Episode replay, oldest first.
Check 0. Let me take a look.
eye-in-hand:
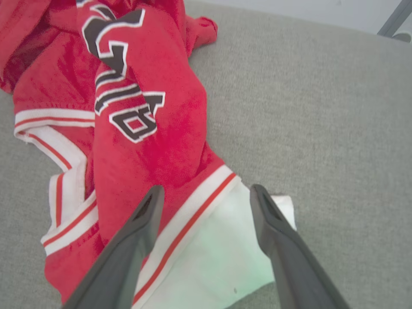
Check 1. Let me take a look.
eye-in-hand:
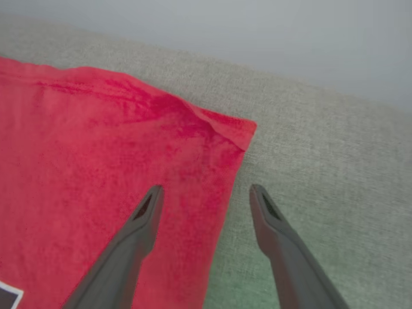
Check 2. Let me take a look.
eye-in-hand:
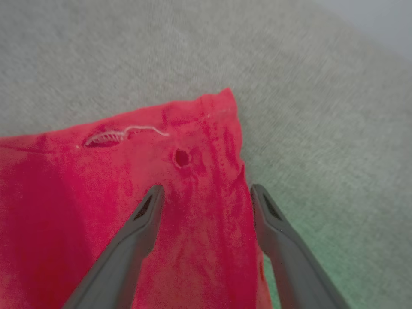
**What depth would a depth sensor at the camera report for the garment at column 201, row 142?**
11.7 centimeters

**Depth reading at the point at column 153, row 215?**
8.6 centimeters

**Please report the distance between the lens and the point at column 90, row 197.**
11.0 centimeters

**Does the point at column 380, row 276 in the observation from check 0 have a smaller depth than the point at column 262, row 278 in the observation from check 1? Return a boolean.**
False

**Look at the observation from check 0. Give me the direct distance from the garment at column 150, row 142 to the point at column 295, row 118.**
14.0 centimeters

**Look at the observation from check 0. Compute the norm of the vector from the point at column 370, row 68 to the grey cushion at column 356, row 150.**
12.5 centimeters

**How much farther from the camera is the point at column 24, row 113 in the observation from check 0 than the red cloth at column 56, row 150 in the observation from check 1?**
2.6 centimeters

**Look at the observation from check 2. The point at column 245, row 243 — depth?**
10.4 centimeters

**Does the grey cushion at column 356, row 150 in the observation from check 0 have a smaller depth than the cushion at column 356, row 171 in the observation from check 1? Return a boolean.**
False

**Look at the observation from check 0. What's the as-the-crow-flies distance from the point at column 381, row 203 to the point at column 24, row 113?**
31.9 centimeters

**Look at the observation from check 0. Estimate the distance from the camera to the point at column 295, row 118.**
21.1 centimeters

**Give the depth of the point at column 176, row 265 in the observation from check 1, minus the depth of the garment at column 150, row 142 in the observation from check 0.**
-4.5 centimeters

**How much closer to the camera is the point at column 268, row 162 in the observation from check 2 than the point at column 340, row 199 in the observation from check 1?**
2.2 centimeters

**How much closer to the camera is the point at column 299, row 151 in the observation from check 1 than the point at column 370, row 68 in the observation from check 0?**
10.2 centimeters

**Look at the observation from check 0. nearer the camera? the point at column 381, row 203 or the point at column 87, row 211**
The point at column 87, row 211

